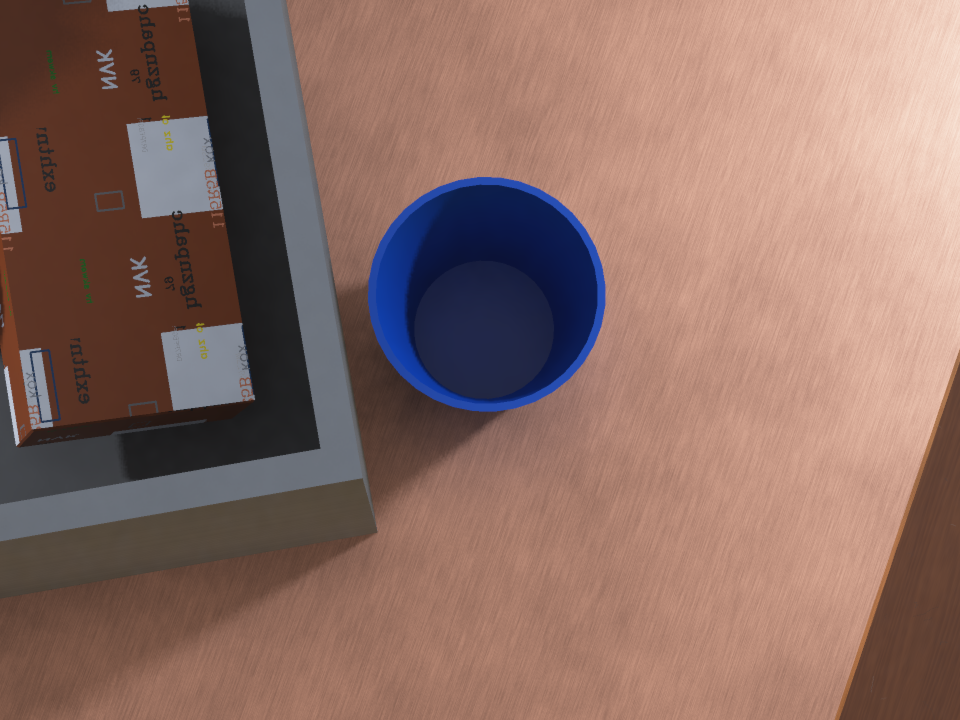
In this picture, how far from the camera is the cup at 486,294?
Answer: I'd say 1.25 m.
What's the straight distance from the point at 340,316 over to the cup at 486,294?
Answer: 0.06 m or so.
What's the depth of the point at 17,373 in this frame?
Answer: Roughly 1.19 m from the viewpoint.
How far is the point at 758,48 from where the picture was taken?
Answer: Estimated at 1.27 m.
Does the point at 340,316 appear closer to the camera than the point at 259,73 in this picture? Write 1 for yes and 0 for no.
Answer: 0
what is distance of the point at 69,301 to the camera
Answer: 1.19 m.
